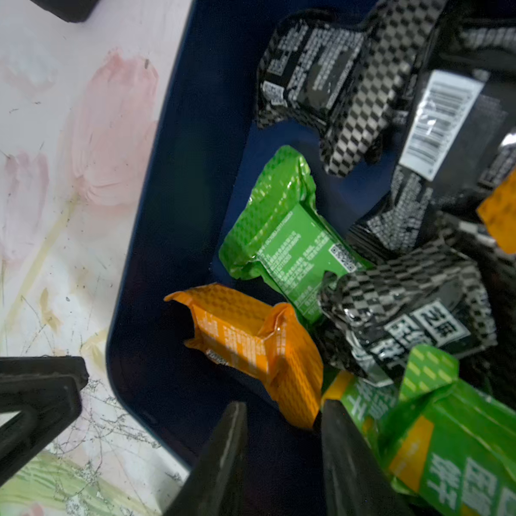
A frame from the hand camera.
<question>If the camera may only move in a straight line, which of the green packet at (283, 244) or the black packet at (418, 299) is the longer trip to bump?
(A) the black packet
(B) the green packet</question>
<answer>B</answer>
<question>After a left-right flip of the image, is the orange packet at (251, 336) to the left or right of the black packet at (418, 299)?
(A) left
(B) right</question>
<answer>B</answer>
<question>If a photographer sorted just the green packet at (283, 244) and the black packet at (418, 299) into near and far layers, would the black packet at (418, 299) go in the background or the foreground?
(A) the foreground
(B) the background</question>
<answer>A</answer>
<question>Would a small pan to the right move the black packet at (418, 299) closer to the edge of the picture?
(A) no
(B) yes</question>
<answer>A</answer>
